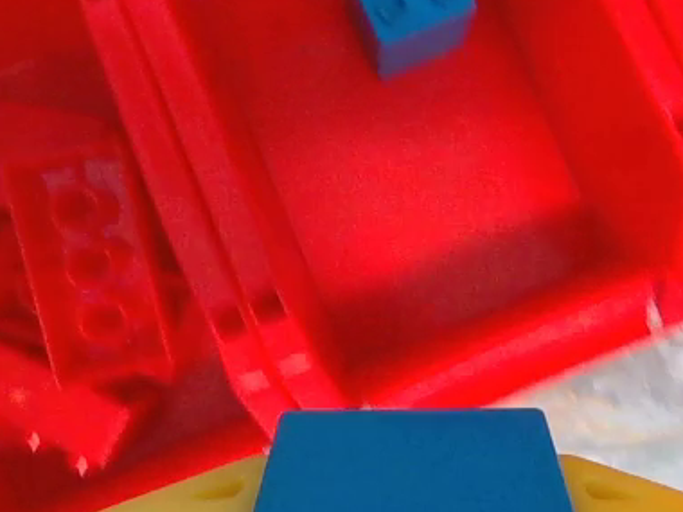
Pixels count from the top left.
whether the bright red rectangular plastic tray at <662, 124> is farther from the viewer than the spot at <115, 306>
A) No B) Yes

A)

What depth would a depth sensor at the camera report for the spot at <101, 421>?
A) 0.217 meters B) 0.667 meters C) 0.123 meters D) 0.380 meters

A)

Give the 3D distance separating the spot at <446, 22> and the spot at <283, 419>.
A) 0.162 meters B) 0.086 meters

A)

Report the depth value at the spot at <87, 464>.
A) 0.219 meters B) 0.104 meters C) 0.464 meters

A)

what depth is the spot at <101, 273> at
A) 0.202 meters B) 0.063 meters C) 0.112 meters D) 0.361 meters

A)

